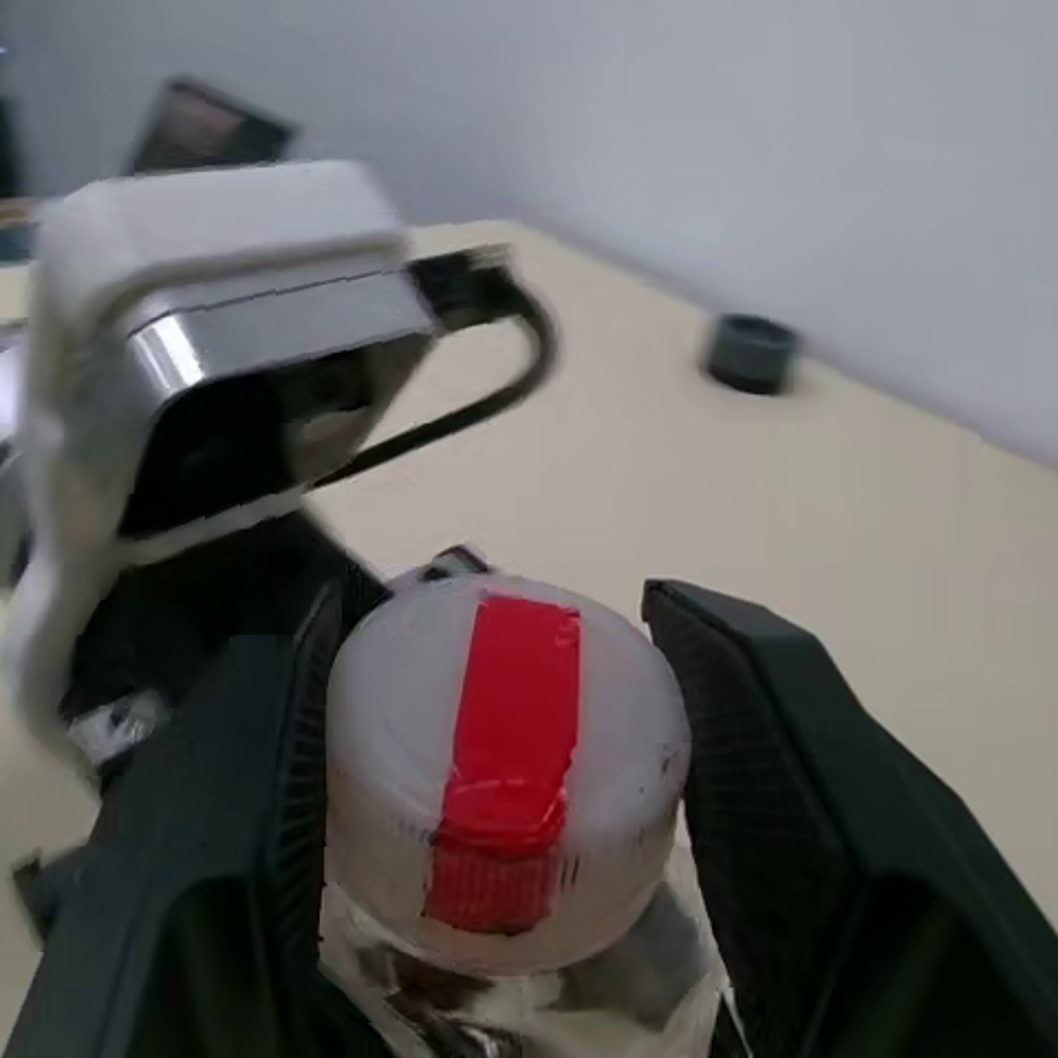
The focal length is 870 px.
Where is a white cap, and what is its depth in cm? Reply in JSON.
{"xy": [512, 737], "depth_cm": 8.2}
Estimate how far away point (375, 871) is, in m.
0.083
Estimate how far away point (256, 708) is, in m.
0.072
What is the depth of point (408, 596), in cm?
9.8
